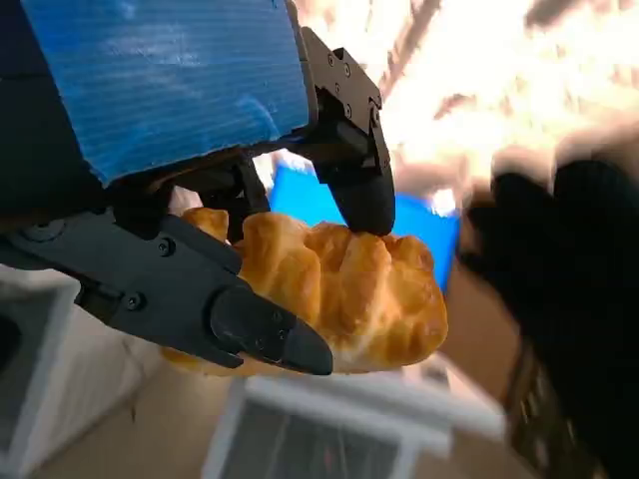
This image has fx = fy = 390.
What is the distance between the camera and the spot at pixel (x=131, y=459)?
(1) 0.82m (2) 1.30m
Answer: 2
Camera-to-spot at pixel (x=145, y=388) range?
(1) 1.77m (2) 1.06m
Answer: 1
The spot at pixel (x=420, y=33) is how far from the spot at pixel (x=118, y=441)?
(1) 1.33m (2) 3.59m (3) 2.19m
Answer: 2
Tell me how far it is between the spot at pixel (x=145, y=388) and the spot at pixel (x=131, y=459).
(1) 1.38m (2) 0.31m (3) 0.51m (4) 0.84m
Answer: 3
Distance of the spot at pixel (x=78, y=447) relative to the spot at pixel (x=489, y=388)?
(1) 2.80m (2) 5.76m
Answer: 1
